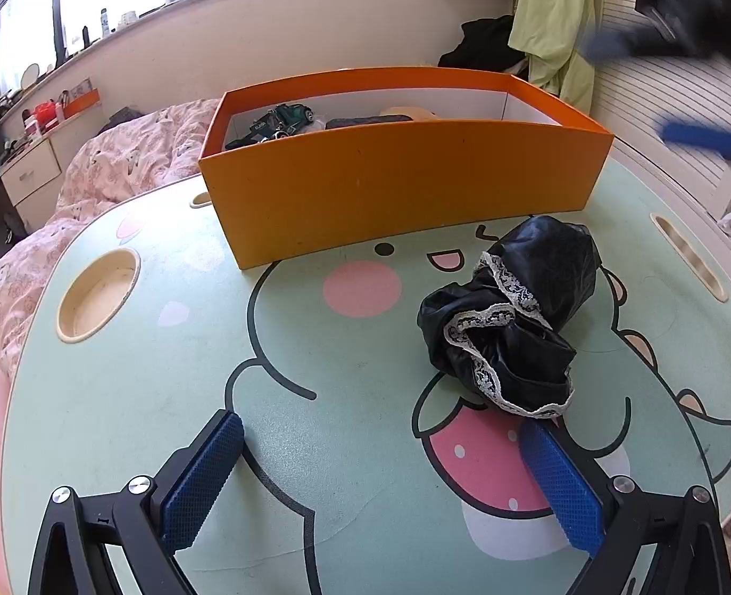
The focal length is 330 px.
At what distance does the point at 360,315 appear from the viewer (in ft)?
0.48

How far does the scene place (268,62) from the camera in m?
1.02

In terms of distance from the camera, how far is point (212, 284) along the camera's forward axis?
16.3 cm

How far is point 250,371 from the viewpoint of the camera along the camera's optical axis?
0.425ft

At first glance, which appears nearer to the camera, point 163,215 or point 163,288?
point 163,288

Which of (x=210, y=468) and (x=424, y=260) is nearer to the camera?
(x=210, y=468)

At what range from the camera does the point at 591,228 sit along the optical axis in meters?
0.19

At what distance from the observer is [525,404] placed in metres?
0.09

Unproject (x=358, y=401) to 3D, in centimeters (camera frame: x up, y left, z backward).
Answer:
(-3.9, 0.3, -12.0)

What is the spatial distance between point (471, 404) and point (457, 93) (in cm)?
23.5

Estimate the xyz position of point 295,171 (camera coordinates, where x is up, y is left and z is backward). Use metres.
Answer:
(0.054, 0.030, -0.131)

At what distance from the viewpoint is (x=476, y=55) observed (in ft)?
3.03

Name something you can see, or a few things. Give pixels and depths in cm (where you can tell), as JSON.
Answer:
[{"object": "pink quilt", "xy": [116, 156]}, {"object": "green cartoon lap table", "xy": [116, 401], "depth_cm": 11.9}, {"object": "orange box", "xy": [403, 188], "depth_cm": 15.3}, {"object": "slot handle", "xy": [693, 262]}]

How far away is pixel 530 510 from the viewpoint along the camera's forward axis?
8.8 centimetres

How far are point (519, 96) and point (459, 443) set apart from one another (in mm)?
264

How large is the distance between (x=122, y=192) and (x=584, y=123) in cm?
88.7

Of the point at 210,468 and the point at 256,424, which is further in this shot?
the point at 256,424

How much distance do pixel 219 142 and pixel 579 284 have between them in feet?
0.63
